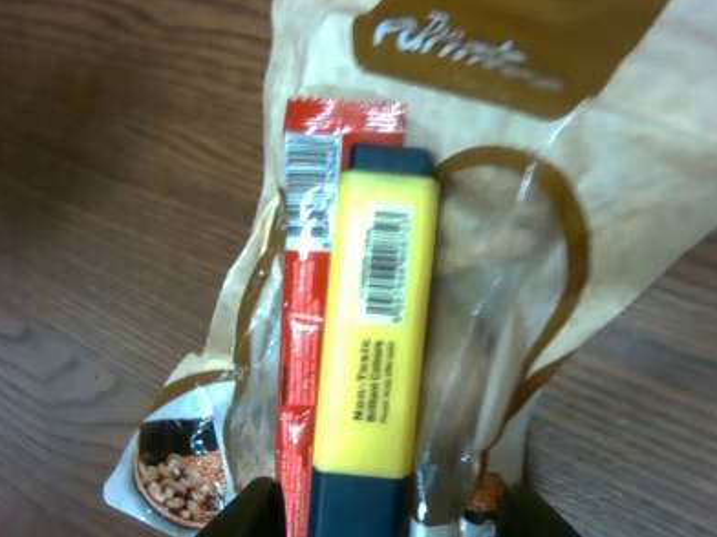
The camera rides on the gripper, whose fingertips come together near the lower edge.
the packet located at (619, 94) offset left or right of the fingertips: Right 2.0 in
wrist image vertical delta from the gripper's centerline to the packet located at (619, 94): Up 2.2 in
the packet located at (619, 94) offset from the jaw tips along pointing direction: 2.8 in
